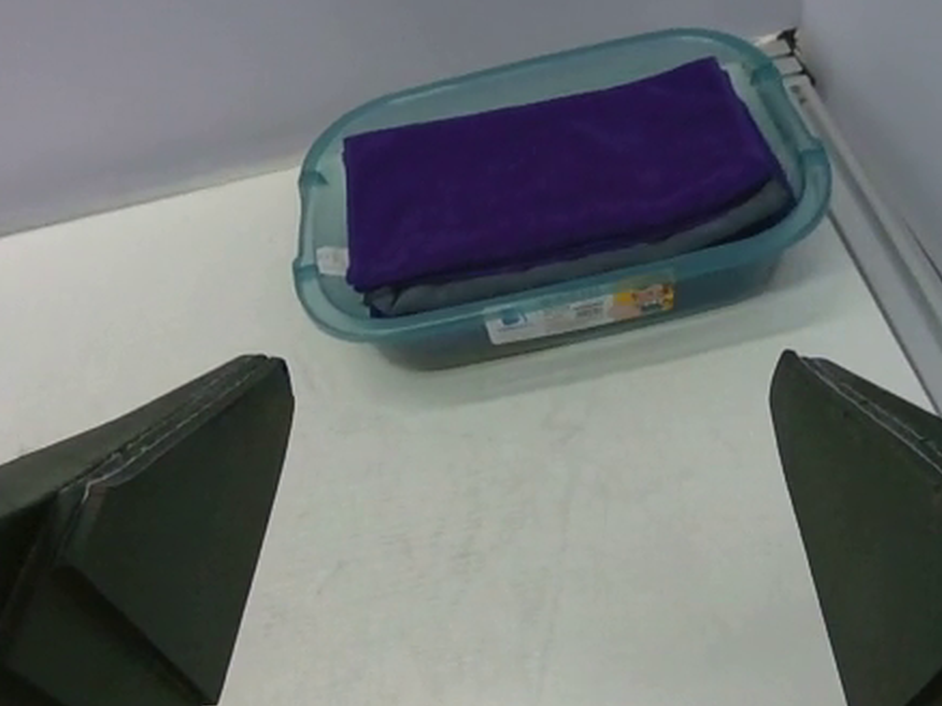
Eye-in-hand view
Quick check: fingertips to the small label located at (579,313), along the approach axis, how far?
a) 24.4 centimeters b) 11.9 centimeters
a
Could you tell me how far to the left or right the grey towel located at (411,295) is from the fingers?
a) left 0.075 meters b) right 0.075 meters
a
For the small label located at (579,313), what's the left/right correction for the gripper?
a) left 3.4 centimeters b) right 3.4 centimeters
b
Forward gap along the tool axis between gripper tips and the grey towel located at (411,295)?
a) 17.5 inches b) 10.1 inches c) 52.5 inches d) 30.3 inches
b
